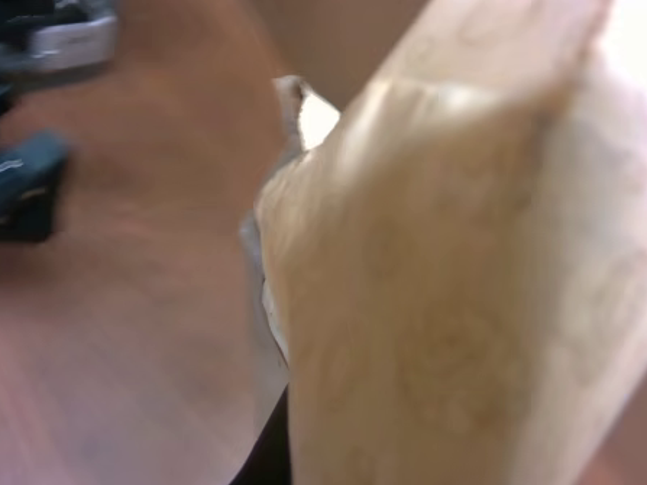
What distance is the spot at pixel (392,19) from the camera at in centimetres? The depth is 44.0 cm.
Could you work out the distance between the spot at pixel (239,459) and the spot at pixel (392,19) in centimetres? Roughly 40.3 cm in a straight line.
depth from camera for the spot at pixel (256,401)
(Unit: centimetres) Roughly 36.9 cm from the viewpoint.
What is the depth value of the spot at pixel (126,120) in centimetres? 46.1 cm, roughly.
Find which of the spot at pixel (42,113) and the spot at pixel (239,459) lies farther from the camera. the spot at pixel (42,113)
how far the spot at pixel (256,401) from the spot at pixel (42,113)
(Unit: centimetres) Close to 32.7 cm.
